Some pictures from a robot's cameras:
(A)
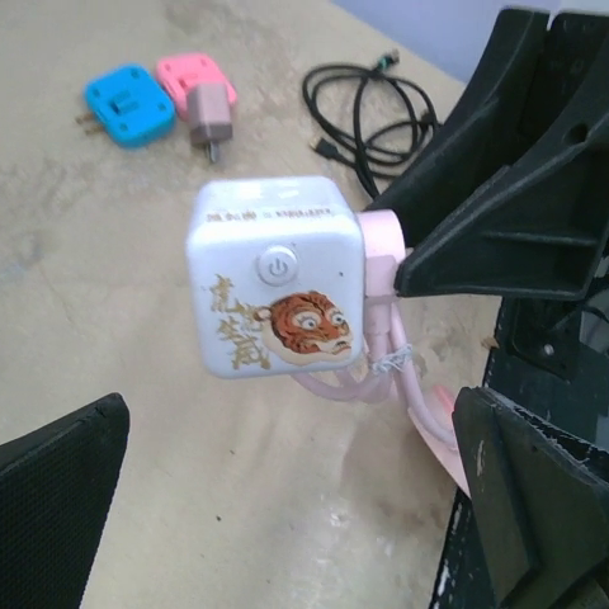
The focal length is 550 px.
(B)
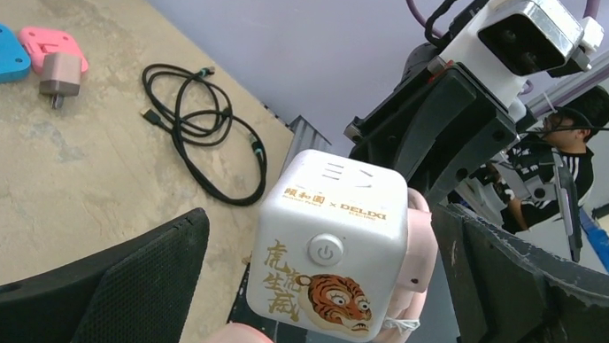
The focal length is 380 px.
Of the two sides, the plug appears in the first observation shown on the left.
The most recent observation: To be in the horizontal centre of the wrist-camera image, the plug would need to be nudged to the right.
